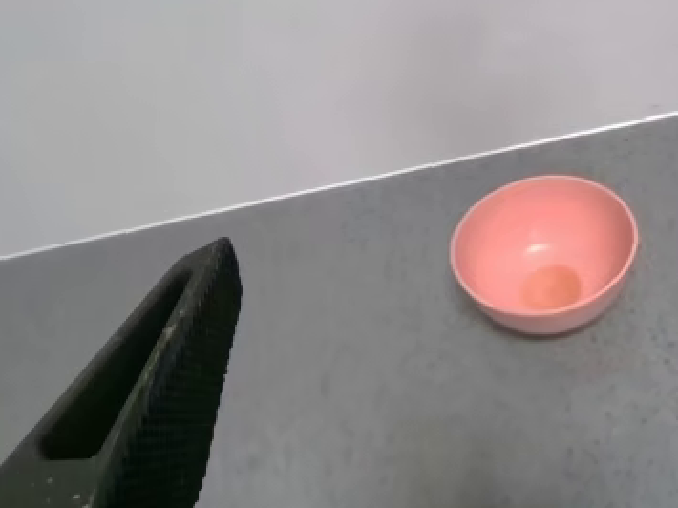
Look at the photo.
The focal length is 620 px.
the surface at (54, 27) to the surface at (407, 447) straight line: 0.525 meters
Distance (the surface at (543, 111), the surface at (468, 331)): 0.265 meters
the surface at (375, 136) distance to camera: 0.690 meters
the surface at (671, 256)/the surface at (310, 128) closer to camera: The surface at (671, 256)
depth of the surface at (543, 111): 0.642 meters
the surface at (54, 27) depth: 0.648 meters
